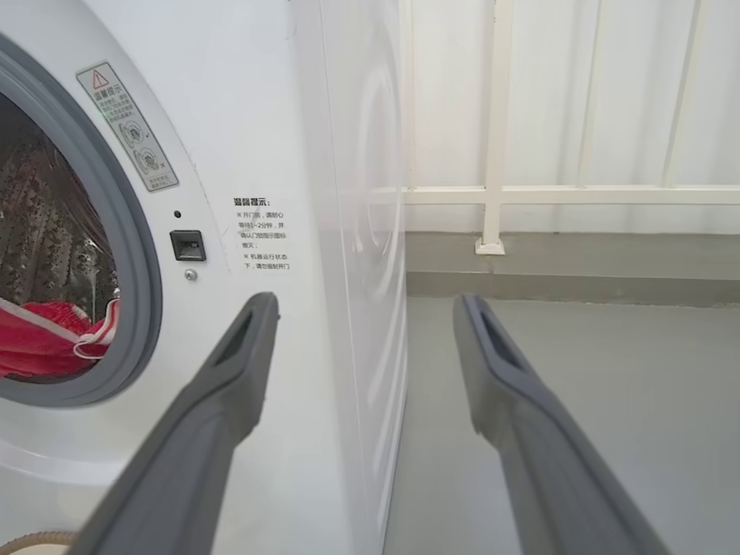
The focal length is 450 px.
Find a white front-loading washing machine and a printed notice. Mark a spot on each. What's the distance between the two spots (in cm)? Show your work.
White front-loading washing machine: at (86, 85), depth ≈ 27.5 cm
Printed notice: at (264, 255), depth ≈ 27.8 cm
Difference in the image plane ≈ 15.4 cm
Depth difference = 27.8 − 27.5 = 0.3 cm
Straight-line distance = √(difference in the image plane² + depth difference²) = √(15.4² + 0.3²) = 15.4 cm
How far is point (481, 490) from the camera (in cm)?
65.6
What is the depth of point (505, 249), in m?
1.246
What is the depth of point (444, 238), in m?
1.339
